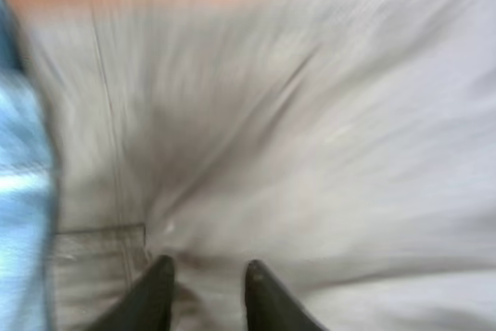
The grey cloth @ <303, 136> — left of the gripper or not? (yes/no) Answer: no
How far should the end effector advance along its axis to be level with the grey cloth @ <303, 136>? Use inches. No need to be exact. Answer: 3 inches
